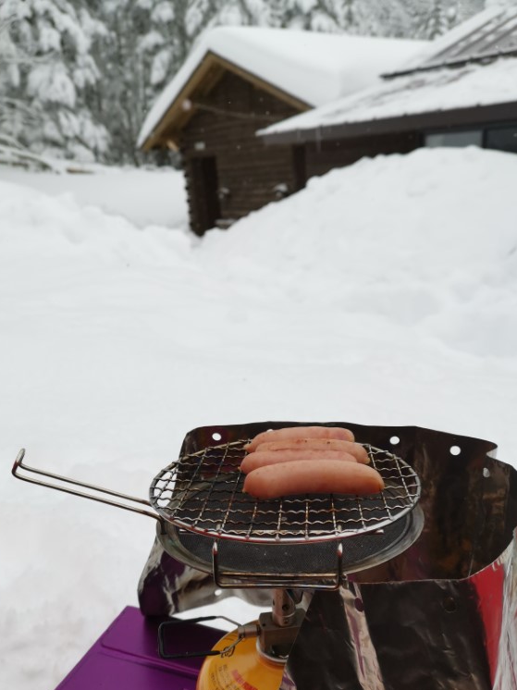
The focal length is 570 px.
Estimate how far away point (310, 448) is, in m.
0.40
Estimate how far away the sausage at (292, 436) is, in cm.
42.6
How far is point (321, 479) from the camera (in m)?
0.36
